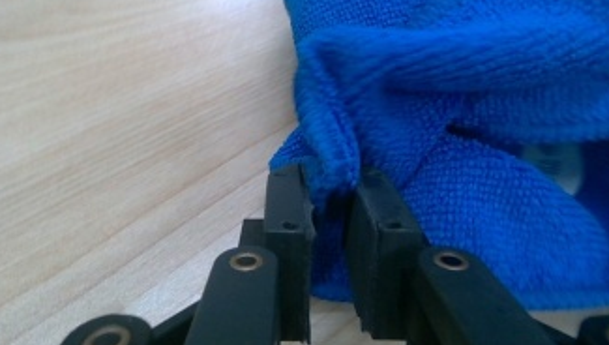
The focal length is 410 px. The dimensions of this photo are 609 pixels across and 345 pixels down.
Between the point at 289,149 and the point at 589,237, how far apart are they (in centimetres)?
8.5

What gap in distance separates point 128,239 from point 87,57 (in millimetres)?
80

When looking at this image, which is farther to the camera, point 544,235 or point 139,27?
point 139,27

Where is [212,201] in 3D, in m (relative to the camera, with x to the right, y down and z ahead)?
(-0.030, 0.009, 0.131)

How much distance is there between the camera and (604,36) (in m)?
0.096

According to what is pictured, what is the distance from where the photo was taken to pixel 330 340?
114 mm

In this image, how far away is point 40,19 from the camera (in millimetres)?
163

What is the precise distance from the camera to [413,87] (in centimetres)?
10.9

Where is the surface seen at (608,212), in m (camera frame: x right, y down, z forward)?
(0.080, 0.011, 0.111)

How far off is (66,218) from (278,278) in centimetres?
8.7

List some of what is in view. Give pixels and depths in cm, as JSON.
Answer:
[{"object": "cloth", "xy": [486, 109], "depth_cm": 12.6}]

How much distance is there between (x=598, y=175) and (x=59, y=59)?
18.8 cm

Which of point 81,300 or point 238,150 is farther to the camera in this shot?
point 238,150

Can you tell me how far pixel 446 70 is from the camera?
100 mm

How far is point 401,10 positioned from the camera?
12.8cm

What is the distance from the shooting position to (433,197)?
0.108 m

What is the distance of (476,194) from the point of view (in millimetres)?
108
